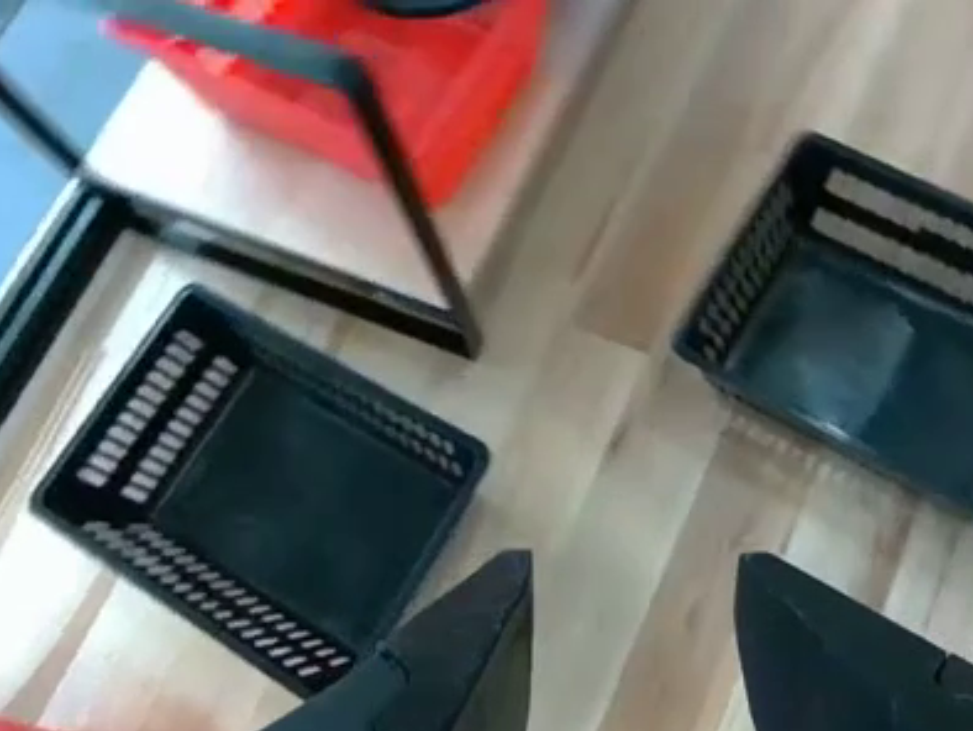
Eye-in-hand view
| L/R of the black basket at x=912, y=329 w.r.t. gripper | right |
